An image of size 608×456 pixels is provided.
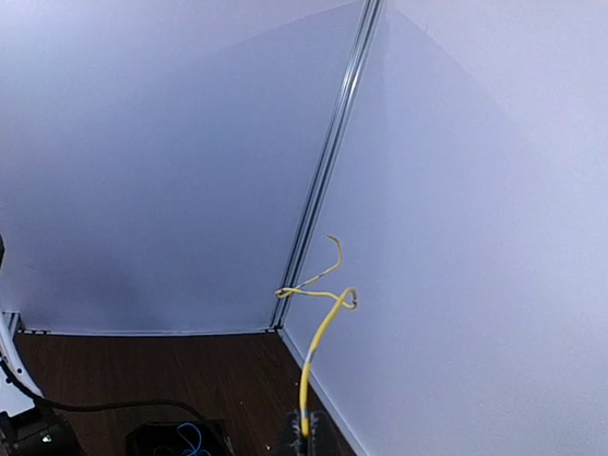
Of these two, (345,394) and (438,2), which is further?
(345,394)

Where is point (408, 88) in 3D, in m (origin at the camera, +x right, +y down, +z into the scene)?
(0.209, -0.277, 0.685)

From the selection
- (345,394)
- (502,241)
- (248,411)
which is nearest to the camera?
(502,241)

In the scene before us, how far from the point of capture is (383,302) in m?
0.718

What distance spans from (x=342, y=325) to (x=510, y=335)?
1.368ft

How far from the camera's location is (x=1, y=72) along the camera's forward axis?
49.6 cm

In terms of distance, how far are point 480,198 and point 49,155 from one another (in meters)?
0.801

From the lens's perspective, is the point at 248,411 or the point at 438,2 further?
the point at 248,411

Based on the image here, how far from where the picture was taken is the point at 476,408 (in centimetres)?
50.2

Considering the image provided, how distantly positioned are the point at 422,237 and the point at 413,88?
29.2 centimetres

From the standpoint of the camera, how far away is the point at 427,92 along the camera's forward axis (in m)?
0.641

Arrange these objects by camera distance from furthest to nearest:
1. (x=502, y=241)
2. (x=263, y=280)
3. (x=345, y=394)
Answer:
(x=263, y=280)
(x=345, y=394)
(x=502, y=241)

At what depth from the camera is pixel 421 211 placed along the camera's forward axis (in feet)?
2.137

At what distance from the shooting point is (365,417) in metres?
0.722

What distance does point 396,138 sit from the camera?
0.715 metres

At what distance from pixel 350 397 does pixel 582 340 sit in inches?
20.78

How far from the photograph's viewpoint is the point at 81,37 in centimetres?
54.8

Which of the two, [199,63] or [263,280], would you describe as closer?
[199,63]

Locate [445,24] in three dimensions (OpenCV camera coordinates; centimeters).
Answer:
(26.8, -38.3, 59.2)

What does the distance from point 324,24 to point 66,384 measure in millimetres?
962

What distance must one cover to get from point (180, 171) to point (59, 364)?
0.508 meters

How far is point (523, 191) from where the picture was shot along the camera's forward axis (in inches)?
18.71

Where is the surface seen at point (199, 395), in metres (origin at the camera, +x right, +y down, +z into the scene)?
(-0.225, 0.360, 0.720)
